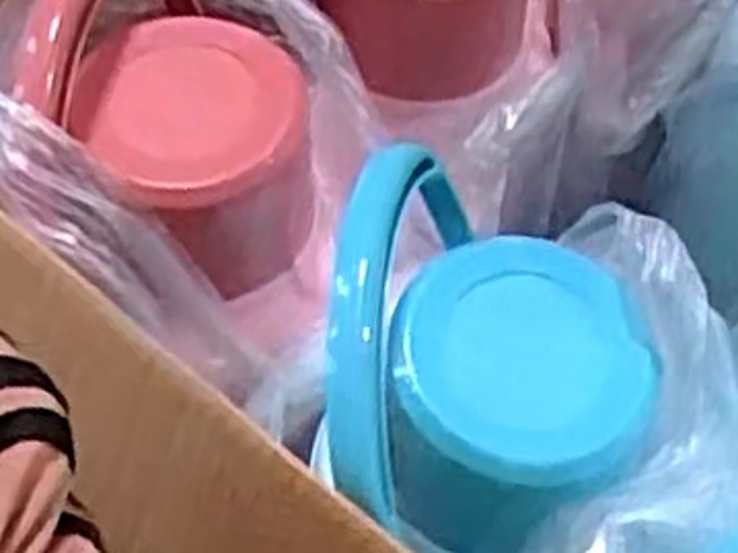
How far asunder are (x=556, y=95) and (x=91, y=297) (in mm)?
289

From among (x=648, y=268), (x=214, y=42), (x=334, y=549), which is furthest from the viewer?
(x=214, y=42)

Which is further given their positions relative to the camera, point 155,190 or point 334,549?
point 155,190

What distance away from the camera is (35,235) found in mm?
474

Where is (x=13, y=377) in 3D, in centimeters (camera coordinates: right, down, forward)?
(-8.9, 2.4, 34.0)

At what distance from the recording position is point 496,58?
1.965 feet

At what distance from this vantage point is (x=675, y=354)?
0.48 meters

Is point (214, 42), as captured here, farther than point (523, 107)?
No

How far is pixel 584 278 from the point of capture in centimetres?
49.0

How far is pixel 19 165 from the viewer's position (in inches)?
18.93

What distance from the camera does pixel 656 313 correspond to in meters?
0.48

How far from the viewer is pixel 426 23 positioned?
585 millimetres

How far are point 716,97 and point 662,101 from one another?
0.03 metres

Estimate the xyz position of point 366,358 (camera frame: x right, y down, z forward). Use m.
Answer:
(-0.001, 0.030, 0.500)

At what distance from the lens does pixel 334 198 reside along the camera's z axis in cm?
59.8

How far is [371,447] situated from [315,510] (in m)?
0.08

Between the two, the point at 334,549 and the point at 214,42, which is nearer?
the point at 334,549

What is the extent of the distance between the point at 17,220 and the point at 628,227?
0.22 metres

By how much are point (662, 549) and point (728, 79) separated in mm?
303

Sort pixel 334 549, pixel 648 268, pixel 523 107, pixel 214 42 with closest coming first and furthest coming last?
pixel 334 549
pixel 648 268
pixel 214 42
pixel 523 107

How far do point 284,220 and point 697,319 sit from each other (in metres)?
0.18

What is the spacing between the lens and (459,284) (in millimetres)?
495

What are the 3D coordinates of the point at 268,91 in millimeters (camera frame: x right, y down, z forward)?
(-41, -75, 535)
